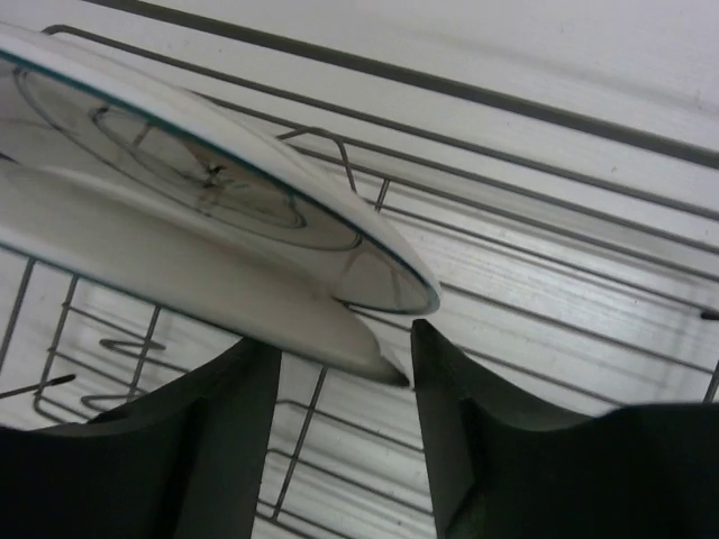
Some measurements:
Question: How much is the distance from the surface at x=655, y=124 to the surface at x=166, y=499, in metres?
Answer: Approx. 0.294 m.

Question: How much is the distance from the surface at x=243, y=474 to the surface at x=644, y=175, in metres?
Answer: Approx. 0.260 m.

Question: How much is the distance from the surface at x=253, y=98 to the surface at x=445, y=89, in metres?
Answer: Approx. 0.121 m.

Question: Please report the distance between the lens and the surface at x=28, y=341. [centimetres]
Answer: Approx. 30.5 cm.

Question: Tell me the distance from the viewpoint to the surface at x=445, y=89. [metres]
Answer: Approx. 0.266 m.

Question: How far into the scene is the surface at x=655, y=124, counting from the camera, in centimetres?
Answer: Approx. 24.9 cm.

